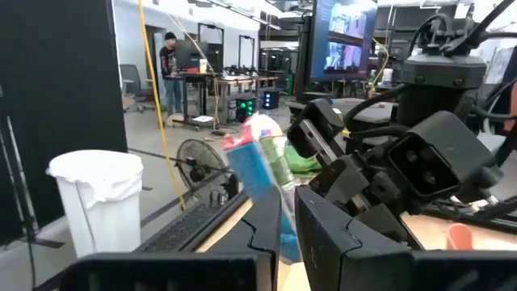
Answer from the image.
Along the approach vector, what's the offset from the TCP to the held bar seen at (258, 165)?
0.036 metres ahead.
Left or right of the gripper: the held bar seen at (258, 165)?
Should be left.
